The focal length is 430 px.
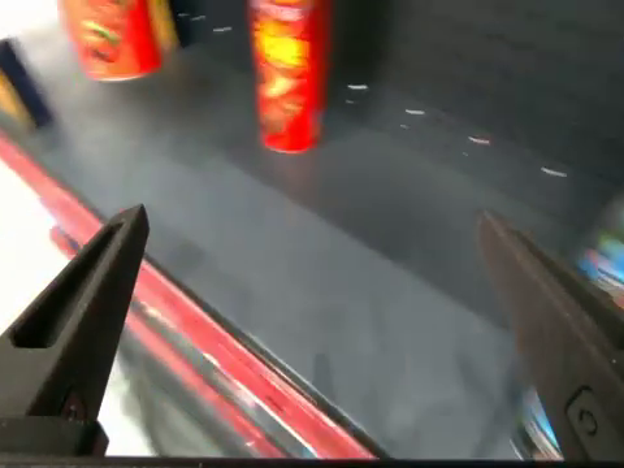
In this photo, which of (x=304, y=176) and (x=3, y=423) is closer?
(x=3, y=423)

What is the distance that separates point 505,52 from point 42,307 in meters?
0.402

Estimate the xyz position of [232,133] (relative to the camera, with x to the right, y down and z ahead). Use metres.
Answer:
(-0.094, -0.117, 0.487)

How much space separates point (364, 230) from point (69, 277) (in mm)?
339

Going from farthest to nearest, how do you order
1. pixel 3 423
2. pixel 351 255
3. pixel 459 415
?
pixel 351 255 > pixel 459 415 > pixel 3 423

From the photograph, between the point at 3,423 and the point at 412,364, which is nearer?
the point at 3,423

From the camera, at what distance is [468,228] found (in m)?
0.413

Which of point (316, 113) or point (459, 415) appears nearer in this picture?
point (459, 415)

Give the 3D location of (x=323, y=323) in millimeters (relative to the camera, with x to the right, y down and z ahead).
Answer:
(8, 75, 360)

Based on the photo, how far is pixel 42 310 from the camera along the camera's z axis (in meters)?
0.080

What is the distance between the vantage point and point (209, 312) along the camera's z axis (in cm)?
36.2

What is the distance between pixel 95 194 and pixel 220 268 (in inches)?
6.56

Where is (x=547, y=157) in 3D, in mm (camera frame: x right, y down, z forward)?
(218, -71, 407)

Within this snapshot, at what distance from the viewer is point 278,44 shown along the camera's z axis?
14.90 inches

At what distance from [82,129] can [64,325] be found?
19.01 inches

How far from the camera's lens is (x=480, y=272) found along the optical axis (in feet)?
1.264

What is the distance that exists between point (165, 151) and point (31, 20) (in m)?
0.405

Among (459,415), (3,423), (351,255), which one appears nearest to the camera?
(3,423)

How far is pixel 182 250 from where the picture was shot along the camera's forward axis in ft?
1.297

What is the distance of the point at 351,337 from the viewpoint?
353mm

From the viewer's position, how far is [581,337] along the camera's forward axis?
83mm

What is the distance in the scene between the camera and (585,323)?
0.283ft

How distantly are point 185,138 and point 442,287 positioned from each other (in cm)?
32.1
